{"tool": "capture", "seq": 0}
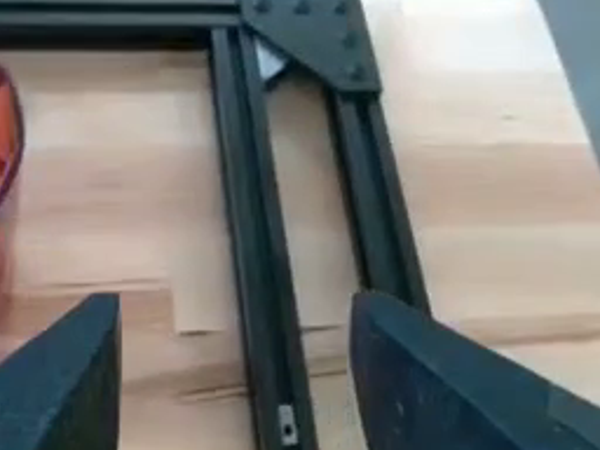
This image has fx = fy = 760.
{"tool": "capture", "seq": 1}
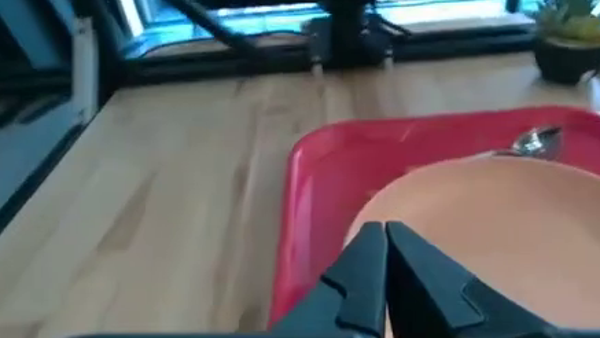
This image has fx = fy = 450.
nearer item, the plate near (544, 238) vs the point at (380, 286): the point at (380, 286)
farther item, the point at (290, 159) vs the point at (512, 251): the point at (290, 159)
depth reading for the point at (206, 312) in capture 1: 34.0 centimetres
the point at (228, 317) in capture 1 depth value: 33.4 centimetres
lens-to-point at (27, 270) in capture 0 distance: 30.8 centimetres
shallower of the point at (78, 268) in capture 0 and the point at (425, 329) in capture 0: the point at (425, 329) in capture 0
